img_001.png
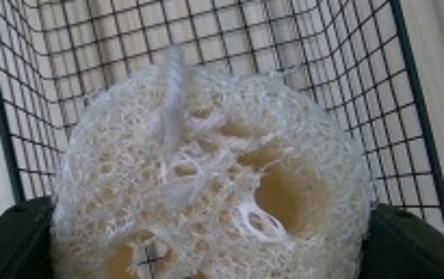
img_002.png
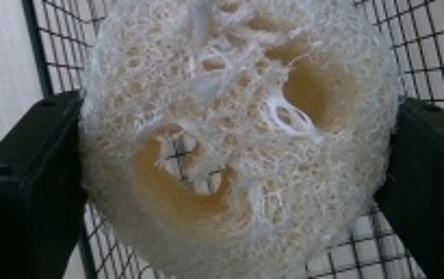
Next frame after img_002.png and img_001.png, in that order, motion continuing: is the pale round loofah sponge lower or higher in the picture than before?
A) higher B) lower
B)

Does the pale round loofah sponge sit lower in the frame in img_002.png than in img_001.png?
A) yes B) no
B)

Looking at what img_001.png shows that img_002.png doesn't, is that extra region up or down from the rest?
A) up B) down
A)

